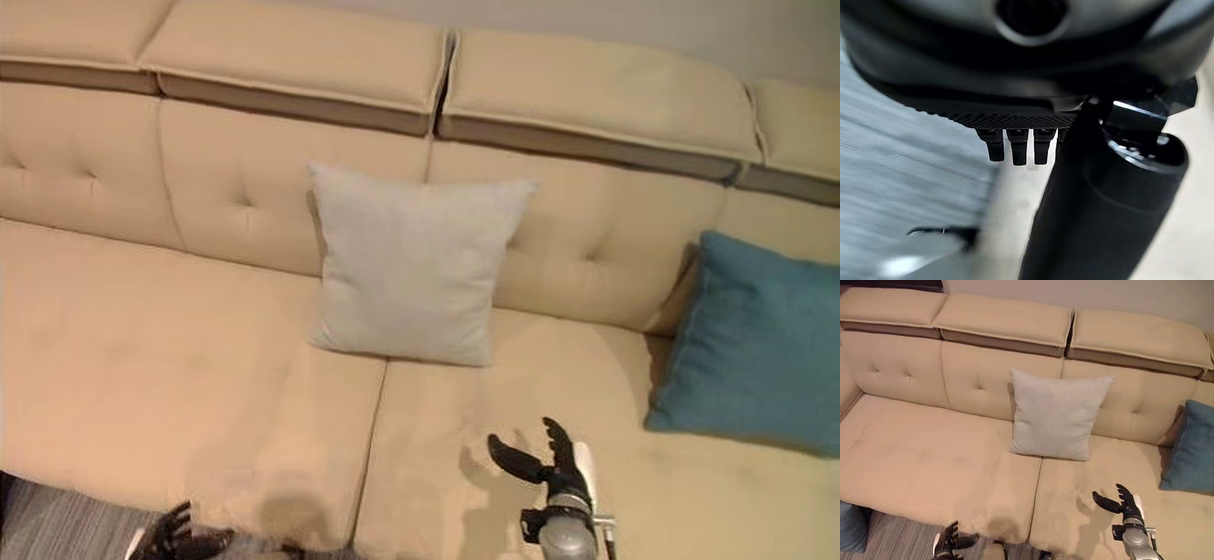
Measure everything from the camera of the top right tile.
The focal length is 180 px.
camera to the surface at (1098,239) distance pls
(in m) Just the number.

0.08

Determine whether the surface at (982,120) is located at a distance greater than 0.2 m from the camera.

No.

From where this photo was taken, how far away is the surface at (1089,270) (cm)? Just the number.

8

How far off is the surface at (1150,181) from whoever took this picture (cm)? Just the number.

6

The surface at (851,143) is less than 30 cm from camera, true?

No.

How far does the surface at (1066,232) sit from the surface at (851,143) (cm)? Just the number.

78

